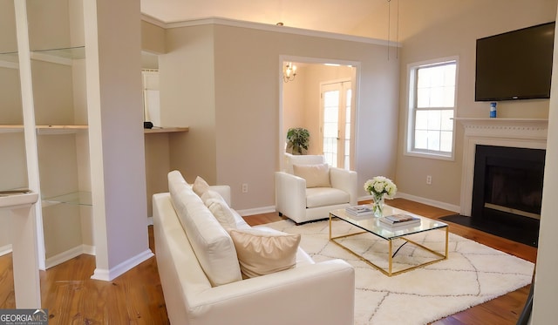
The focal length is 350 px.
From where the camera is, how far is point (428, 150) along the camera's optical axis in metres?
5.59

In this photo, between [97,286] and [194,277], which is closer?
[194,277]

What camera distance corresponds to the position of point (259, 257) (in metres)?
1.67

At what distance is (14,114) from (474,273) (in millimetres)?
4329

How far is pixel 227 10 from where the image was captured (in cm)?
558

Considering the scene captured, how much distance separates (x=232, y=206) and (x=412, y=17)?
13.4ft

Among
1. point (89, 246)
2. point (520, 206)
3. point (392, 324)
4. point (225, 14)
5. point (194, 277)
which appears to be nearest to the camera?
point (194, 277)

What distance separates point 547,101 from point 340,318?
3.86 m

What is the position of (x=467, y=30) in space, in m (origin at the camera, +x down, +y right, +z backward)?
(-1.82, 2.59, -4.76)

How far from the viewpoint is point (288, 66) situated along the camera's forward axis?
6508 mm

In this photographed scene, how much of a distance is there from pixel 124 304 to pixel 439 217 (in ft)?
13.2

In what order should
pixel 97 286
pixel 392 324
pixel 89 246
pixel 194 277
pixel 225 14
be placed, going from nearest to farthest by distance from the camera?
pixel 194 277, pixel 392 324, pixel 97 286, pixel 89 246, pixel 225 14

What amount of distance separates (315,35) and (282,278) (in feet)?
13.9

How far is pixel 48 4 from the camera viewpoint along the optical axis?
9.86ft

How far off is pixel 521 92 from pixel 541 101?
0.74 feet

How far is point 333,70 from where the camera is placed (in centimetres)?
701

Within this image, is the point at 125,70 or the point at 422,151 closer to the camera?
the point at 125,70

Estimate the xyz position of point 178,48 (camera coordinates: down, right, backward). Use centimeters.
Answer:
(-151, -133, -459)

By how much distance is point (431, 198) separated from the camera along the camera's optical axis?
5.44m

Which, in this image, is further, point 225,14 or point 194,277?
point 225,14

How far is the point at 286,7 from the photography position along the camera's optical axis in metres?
5.70

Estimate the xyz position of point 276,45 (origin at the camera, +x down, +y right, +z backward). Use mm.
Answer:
(-1625, -30, -4828)

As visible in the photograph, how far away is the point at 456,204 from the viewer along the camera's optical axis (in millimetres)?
5043
